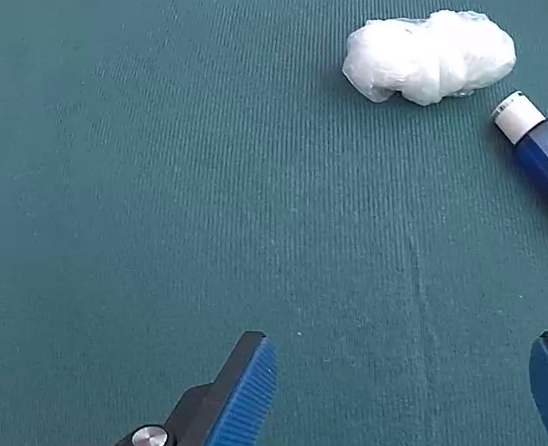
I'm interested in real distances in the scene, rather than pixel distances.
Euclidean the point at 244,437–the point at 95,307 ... 15.1 cm
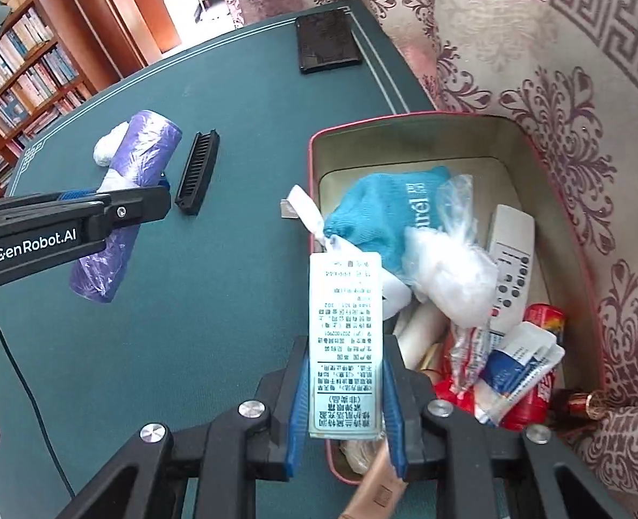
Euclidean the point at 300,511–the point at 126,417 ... 18.6 cm
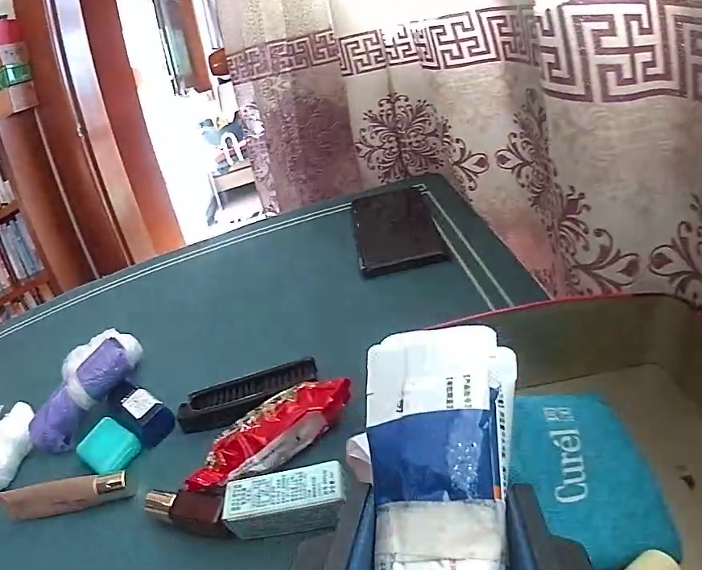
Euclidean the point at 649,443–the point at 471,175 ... 30.2 cm
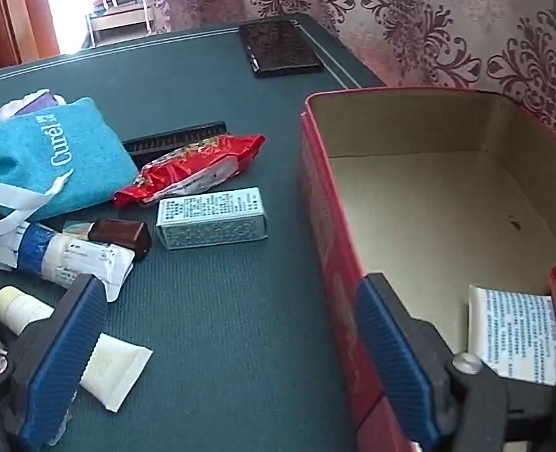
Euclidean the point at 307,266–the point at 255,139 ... 10.7 cm
